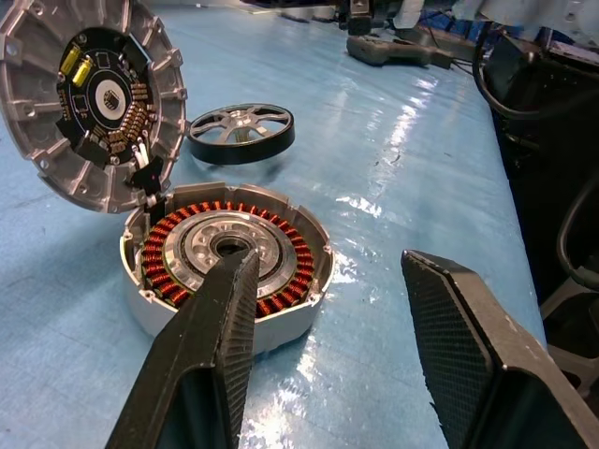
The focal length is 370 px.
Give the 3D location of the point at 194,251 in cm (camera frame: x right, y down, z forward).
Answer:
(-4.7, 1.0, 16.4)

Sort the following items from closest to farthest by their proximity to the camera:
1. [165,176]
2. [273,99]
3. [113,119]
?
[113,119] < [165,176] < [273,99]

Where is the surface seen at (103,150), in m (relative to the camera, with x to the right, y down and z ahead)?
(-0.079, -0.032, 0.149)

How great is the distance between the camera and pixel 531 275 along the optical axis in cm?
26.1

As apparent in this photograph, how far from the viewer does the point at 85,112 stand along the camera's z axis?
0.14 meters

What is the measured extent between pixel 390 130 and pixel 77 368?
0.38m

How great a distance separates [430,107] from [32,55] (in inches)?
20.60

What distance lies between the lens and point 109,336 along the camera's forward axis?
0.499 ft

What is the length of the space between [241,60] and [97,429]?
48.5 centimetres

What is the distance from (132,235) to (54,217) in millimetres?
71

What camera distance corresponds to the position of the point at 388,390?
16.1cm

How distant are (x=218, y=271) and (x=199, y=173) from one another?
18.9 cm

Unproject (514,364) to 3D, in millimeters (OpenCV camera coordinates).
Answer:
(35, 23, 60)

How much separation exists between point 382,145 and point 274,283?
267mm

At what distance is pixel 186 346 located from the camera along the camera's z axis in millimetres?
66

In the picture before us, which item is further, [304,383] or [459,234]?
[459,234]

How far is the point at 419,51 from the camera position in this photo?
0.73 meters

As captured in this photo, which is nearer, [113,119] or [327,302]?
[113,119]

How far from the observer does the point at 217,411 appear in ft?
0.22

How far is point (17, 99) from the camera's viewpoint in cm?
11.2

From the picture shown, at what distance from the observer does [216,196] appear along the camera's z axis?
7.87 inches

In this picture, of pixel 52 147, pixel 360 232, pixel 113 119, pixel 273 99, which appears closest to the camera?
pixel 52 147

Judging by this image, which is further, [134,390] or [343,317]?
[343,317]
